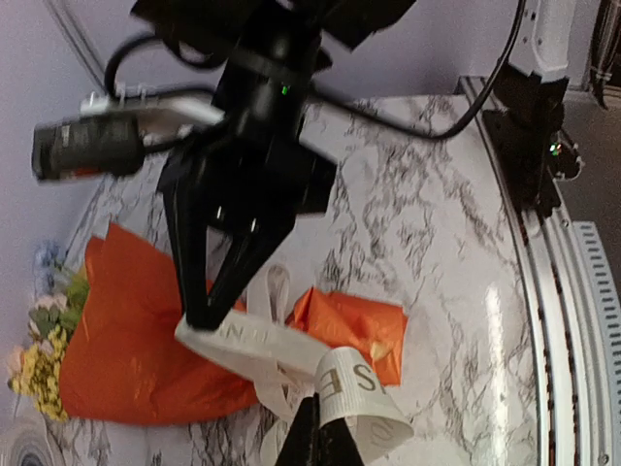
Does the spot at pixel (x=214, y=214) lie farther from the camera than the spot at pixel (x=423, y=66)?
Answer: No
Does the spot at pixel (x=274, y=378) or the spot at pixel (x=72, y=301) sit farther from the camera?
Answer: The spot at pixel (x=72, y=301)
What's the camera depth reading for the spot at pixel (x=63, y=54)?
Answer: 456 mm
